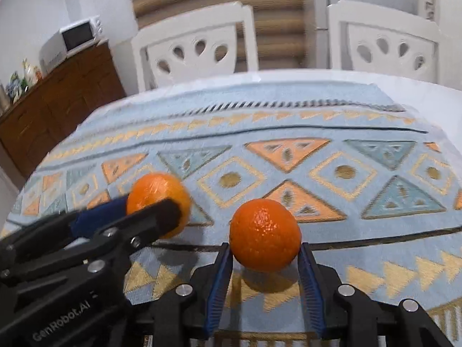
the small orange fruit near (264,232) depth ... 10.8 centimetres
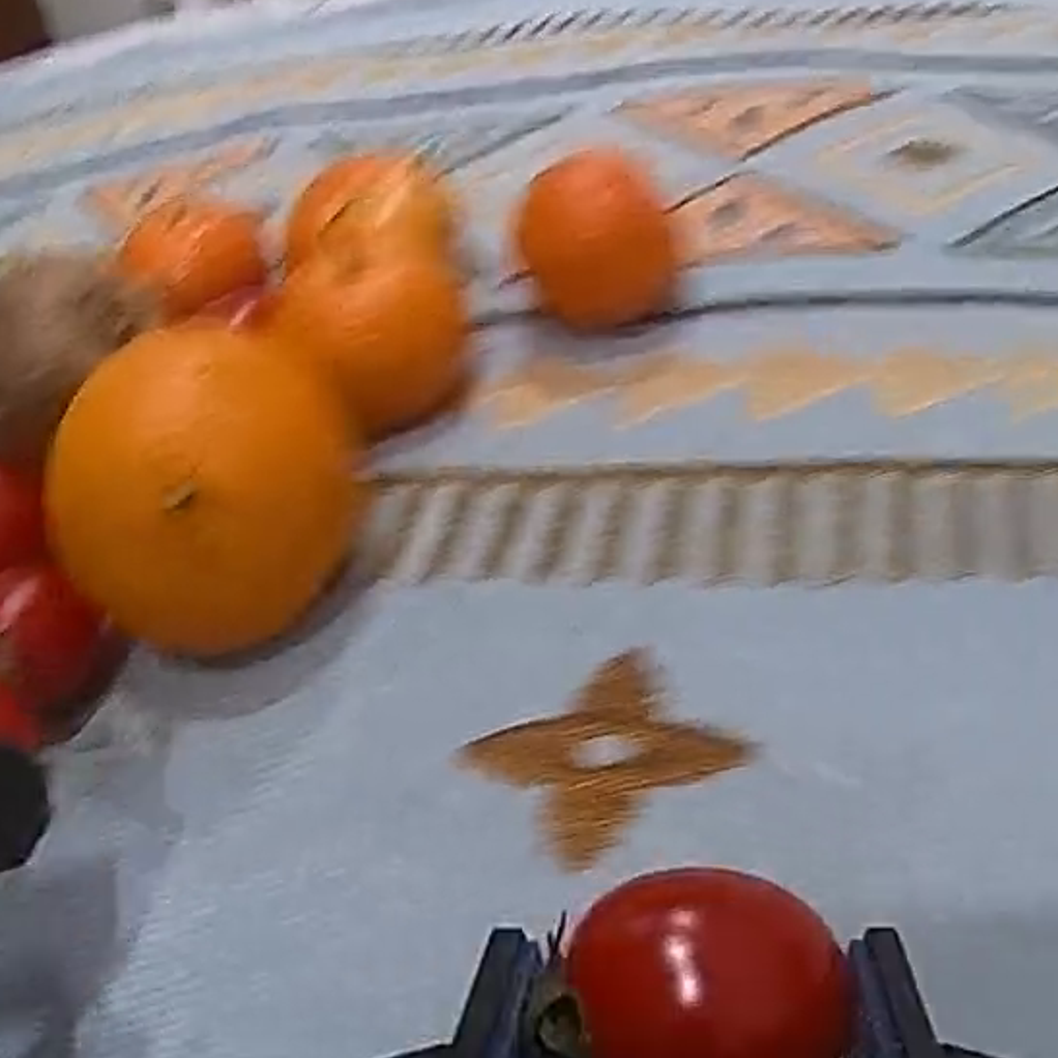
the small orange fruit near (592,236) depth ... 24.2 centimetres
